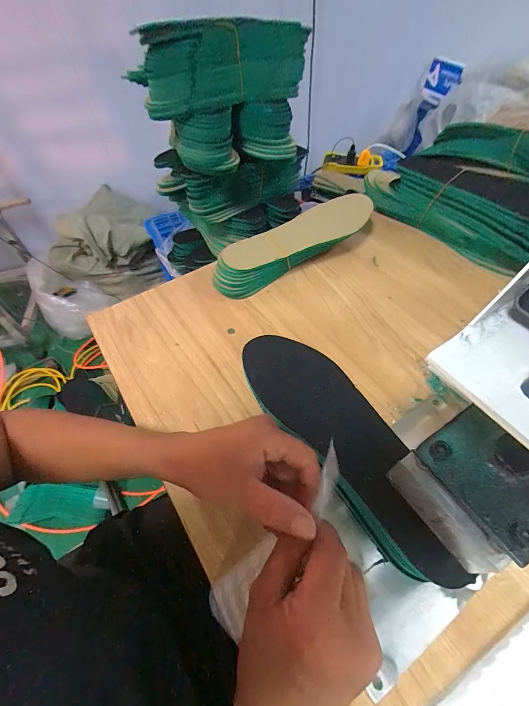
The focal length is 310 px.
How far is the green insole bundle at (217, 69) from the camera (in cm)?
56.1
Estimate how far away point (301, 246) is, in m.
0.467
